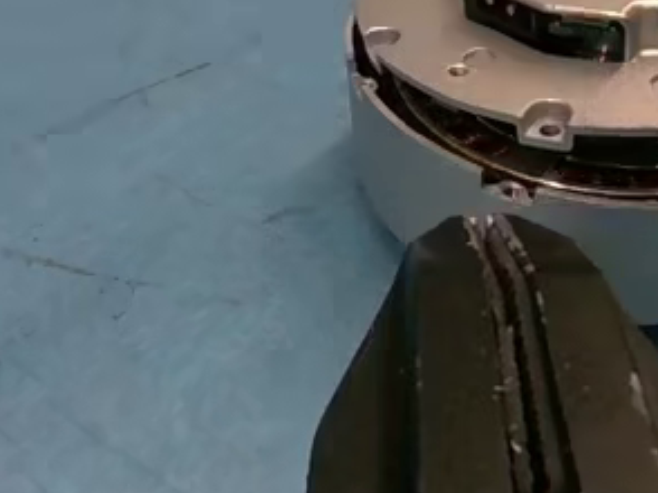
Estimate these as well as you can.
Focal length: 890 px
The spot at x=614, y=373 — depth?
A) 6.9cm
B) 11.1cm
A) 6.9cm
Depth estimate for the spot at x=265, y=314, please.
A) 29.8cm
B) 7.8cm
C) 58.5cm
D) 15.2cm
D) 15.2cm
Is it the case that the spot at x=448, y=444 lies farther from the camera than the spot at x=88, y=164?
A) Yes
B) No
B) No
please estimate depth for the spot at x=556, y=469
A) 6.3cm
B) 1.4cm
C) 2.3cm
D) 3.8cm
A) 6.3cm
Give me the range from the camera to the spot at x=424, y=433.
A) 6.4cm
B) 4.0cm
A) 6.4cm
Work out how far the spot at x=285, y=63 is from the camera's viewpoint.
A) 35.4cm
B) 20.8cm
B) 20.8cm
